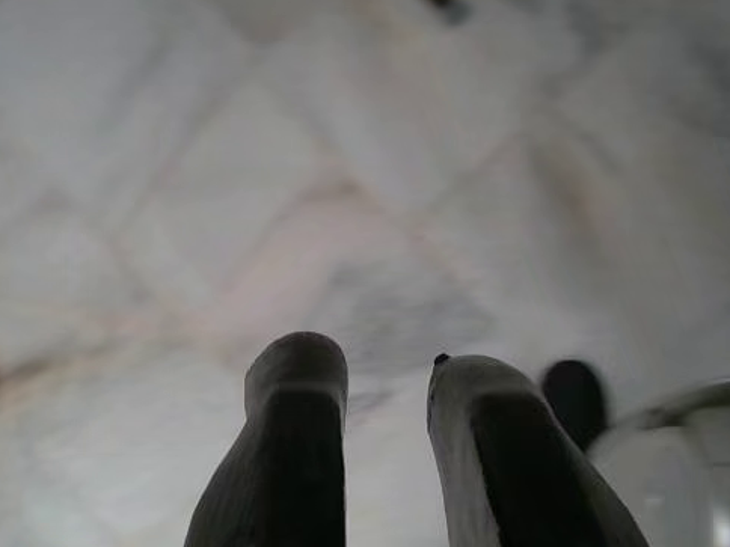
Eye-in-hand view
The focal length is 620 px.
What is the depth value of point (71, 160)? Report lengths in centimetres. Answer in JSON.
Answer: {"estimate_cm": 73.5}
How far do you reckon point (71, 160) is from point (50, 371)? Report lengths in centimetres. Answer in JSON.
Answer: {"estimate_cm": 25.7}
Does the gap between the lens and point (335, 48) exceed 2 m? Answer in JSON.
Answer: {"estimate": false}
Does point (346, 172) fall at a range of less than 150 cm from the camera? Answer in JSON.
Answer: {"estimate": true}
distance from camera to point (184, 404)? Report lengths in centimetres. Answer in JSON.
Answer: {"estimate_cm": 63.7}
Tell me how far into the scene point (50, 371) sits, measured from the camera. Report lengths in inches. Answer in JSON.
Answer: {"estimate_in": 26.6}
